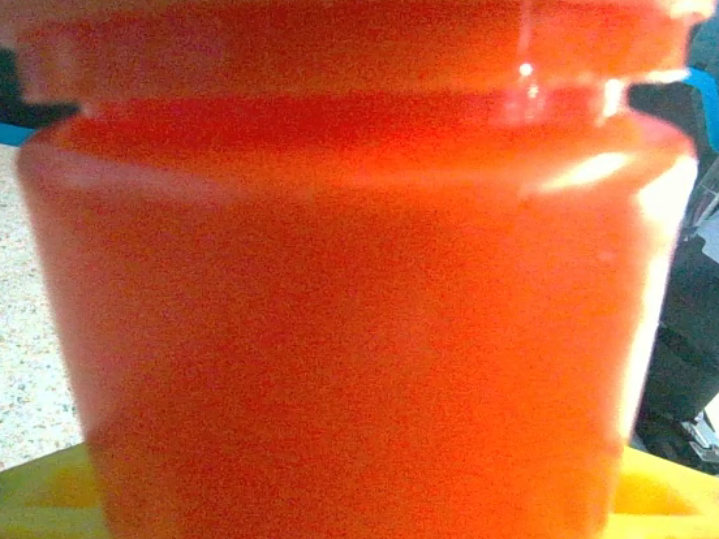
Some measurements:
Could you estimate how far the spot at (704, 181) is from the camera? 68.9 centimeters.
Could you estimate how far the spot at (646, 422) is from the camera? 41.5 centimeters.
Could you estimate how far the spot at (704, 234) is from the camera? 36.6 centimeters.
